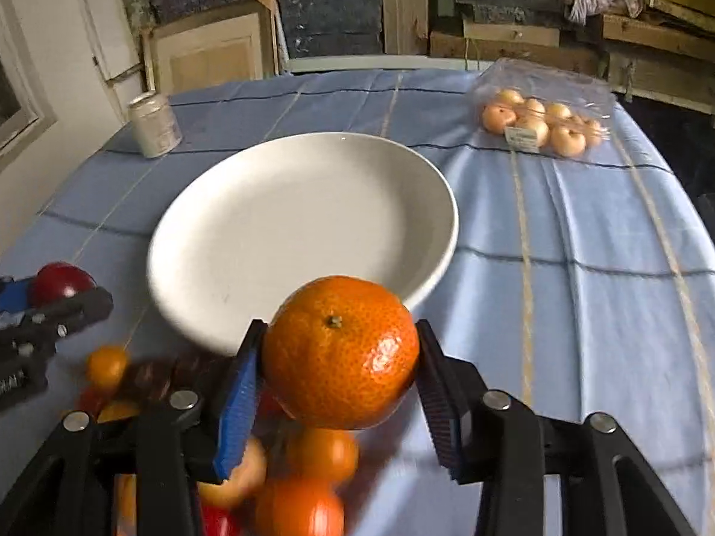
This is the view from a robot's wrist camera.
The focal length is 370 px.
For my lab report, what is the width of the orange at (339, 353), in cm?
4.4 centimetres.
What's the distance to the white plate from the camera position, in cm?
35.4 centimetres.
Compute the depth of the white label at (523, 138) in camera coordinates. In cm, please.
37.4 centimetres.
